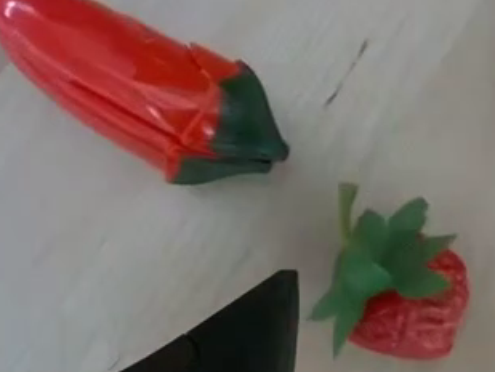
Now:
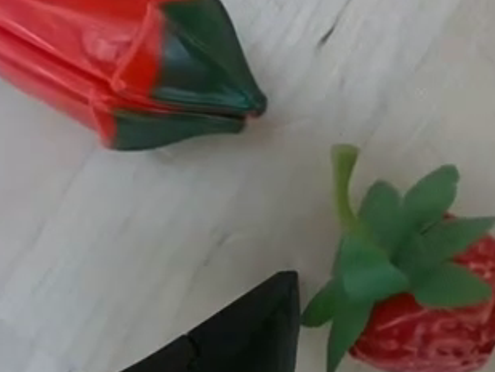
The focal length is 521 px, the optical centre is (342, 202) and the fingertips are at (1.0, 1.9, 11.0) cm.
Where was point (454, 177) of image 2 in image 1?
[424, 206]
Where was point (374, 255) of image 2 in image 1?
[368, 261]
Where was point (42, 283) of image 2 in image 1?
[102, 287]
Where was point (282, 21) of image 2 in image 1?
[298, 86]
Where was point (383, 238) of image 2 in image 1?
[373, 249]
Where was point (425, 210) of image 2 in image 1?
[404, 230]
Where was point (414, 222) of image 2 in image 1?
[396, 238]
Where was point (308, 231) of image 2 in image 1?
[313, 249]
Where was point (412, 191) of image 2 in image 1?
[394, 216]
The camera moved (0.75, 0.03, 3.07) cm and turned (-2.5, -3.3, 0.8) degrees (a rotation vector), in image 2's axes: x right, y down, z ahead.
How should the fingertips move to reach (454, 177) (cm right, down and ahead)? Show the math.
Same point in image 1: (424, 206)
Lens distortion: small
With the camera's turn undone = (424, 206) rotated by (2.5, 3.3, -0.8) degrees = (455, 182)
Disparity in y = 182 − 177 = 5 px, too small to triangulate
Depth by eye ≈ 9.7 cm
Right of the camera = (x − centre x) × depth ÷ focal length = (454 − 342) × 9.7 ÷ 521 = 2.1 cm
Down from the camera = (y − centre y) × depth ÷ focal length = (177 − 202) × 9.7 ÷ 521 = -0.5 cm
From the fingertips = (right, down, depth) − fingertips = (2.1, -0.5, 9.7) − (1.0, 1.9, 11.0) = (1.1, -2.4, -1.3) cm
Between the fingers? no
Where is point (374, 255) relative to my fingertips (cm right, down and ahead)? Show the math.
Same point in image 1: (368, 261)
Lens distortion: small
With the camera's turn undone = (368, 261) rotated by (2.5, 3.3, -0.8) degrees = (399, 238)
Disparity in x = 399 − 374 = 25 px
Pixels from centre = 399 − 342 = 57 px
Depth = (focal length × move right − pixels from centre × move ahead) ÷ disparity = (521 × 0.75 − 57 × 3.07) ÷ 25 = (390.75 − 174.99) ÷ 25 = 215.76 ÷ 25 = 8.6 cm
Right of the camera = (x − centre x) × depth ÷ focal length = (374 − 342) × 8.6 ÷ 521 = 0.5 cm
Down from the camera = (y − centre y) × depth ÷ focal length = (255 − 202) × 8.6 ÷ 521 = 0.9 cm
From the fingertips = (right, down, depth) − fingertips = (0.5, 0.9, 8.6) − (1.0, 1.9, 11.0) = (-0.5, -1.0, -2.4) cm
Between the fingers? maybe
